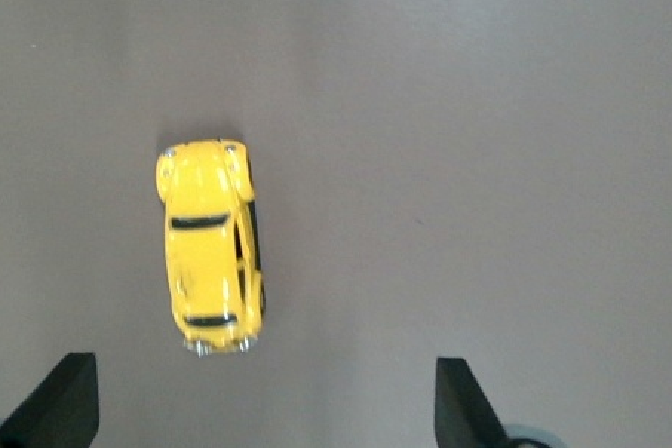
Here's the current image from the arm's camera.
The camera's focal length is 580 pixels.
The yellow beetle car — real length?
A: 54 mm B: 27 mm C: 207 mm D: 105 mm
D
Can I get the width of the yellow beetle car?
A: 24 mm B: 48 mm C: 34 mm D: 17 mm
B
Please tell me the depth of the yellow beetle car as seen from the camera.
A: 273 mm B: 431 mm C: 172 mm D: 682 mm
A
